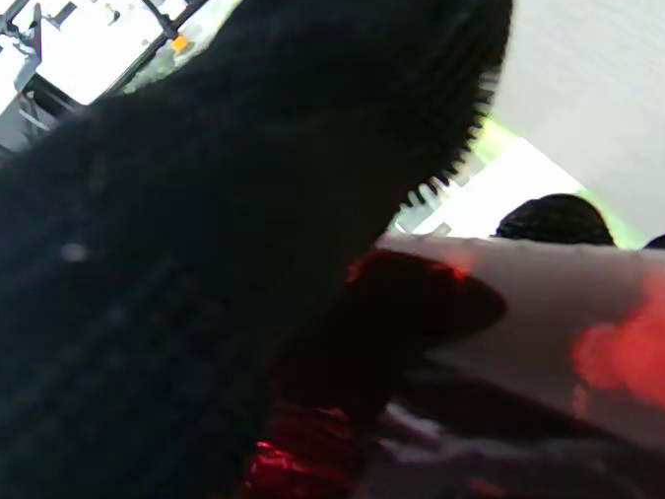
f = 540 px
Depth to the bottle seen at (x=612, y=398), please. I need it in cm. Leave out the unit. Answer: 8.3
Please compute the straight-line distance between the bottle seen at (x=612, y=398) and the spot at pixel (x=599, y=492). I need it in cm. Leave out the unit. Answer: 1.4
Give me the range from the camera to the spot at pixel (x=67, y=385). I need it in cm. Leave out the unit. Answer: 5.1
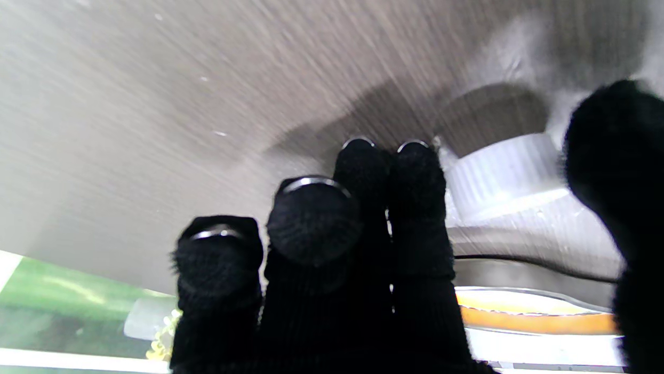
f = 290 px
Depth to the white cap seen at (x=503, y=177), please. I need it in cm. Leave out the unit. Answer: 8.4
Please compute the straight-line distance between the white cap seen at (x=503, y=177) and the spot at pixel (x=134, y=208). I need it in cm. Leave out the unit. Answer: 17.2
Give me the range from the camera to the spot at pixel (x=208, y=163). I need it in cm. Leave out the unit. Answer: 11.4
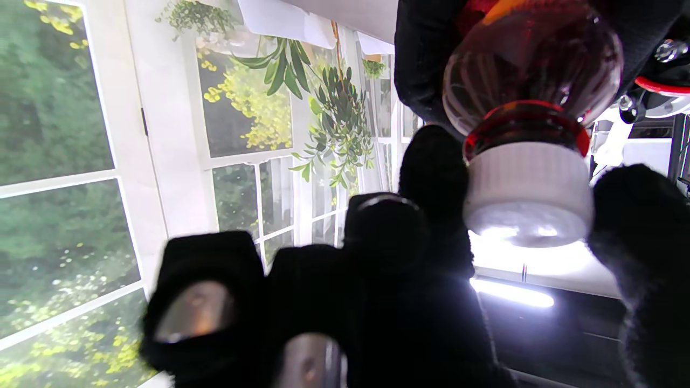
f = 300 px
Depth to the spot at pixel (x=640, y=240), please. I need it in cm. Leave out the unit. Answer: 8.0
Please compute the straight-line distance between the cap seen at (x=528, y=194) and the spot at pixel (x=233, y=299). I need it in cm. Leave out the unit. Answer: 8.5
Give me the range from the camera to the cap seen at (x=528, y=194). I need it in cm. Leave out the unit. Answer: 8.5
